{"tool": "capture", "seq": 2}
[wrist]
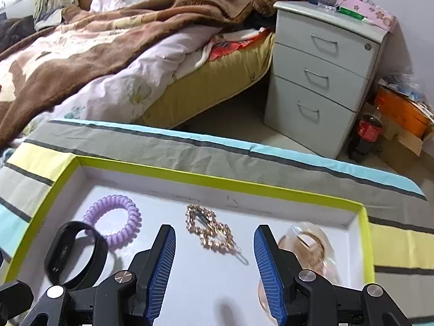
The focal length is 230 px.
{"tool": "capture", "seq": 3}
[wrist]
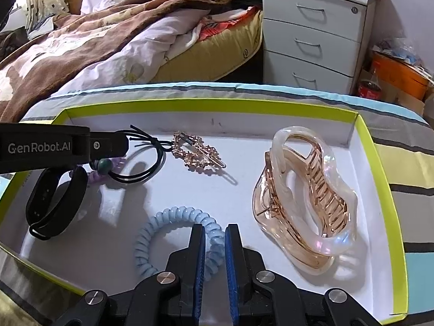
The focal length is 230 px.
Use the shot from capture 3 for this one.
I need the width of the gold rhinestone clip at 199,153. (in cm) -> 2.2 centimeters.
